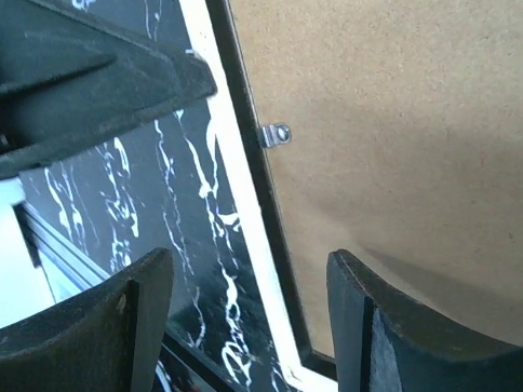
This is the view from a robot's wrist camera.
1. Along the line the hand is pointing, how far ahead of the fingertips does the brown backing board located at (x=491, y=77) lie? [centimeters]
1.0cm.
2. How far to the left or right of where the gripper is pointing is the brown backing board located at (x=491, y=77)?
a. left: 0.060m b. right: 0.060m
b
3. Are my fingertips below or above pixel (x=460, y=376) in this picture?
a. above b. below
a
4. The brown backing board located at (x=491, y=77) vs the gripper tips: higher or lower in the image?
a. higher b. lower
a
